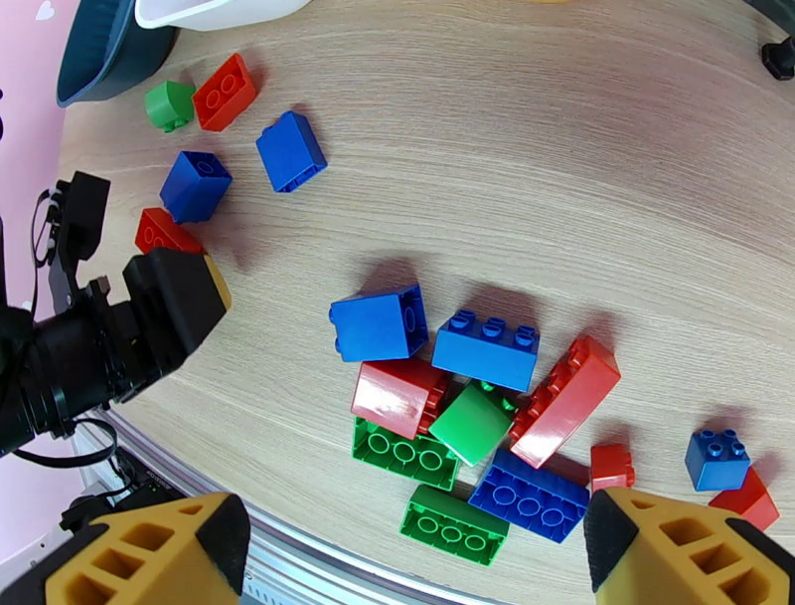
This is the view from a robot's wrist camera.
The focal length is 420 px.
If the image were rotated 90 degrees counterclockwise, would the green lego at [169, 101] be above or below the red lego at [583, 376]? Answer: below
Sliding the green lego at [169, 101] straight sideways in the image until it meets the green brick at [442, 521], which direction would it travel: left or right? Answer: right
Suppose the green brick at [442, 521] is centered in the frame; which way should the camera turn to center the red lego at [583, 376] instead, left or right? Answer: right
